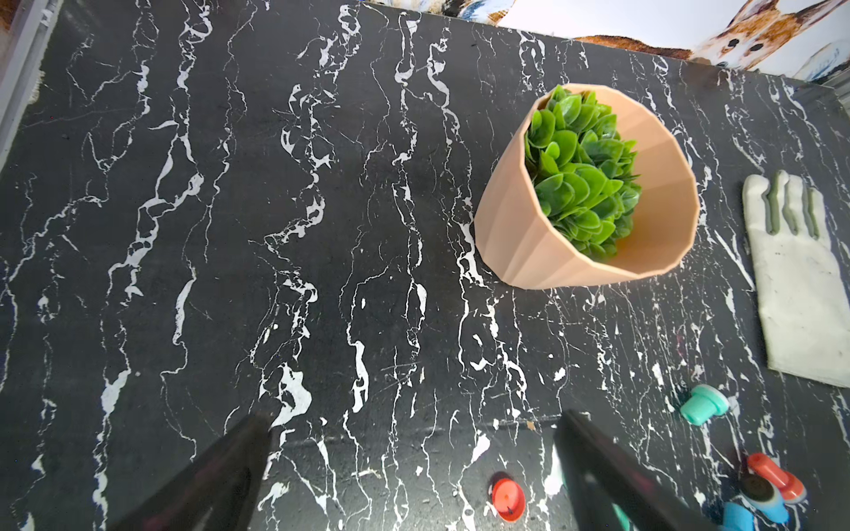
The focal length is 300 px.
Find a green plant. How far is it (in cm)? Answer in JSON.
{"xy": [580, 161], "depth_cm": 18.6}
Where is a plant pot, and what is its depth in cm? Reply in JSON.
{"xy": [523, 249], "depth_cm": 21.0}
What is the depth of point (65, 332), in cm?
21.5
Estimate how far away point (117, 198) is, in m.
0.245
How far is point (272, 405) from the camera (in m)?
0.228
